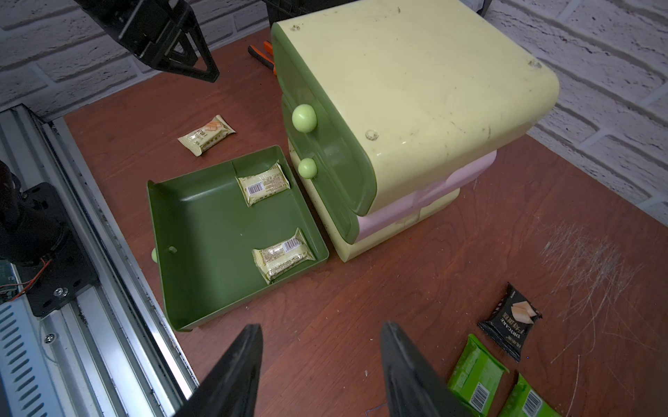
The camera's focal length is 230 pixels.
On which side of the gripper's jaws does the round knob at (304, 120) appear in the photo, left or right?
left
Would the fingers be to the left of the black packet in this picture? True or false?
True.
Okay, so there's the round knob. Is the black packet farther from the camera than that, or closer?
farther
